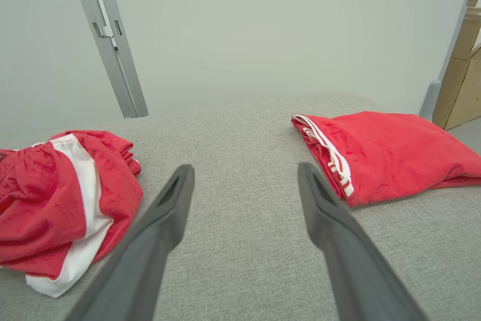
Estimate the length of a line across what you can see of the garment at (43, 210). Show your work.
Actual size ≈ 13.4 cm
Opposite edges: (13, 269), (85, 130)
Size in pixels = √((85 - 13)² + (269 - 130)²) = 157 px
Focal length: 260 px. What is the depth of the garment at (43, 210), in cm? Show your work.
Distance from the camera = focal length · actual size / size in pixels = 260 · 13.4 / 157 = 22.2 cm
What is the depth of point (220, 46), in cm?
70.7
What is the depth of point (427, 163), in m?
0.287
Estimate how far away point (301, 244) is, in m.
0.235
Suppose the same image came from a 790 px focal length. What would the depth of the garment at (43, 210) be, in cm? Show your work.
Distance from the camera = focal length · actual size / size in pixels = 790 · 13.4 / 157 = 67.4 cm
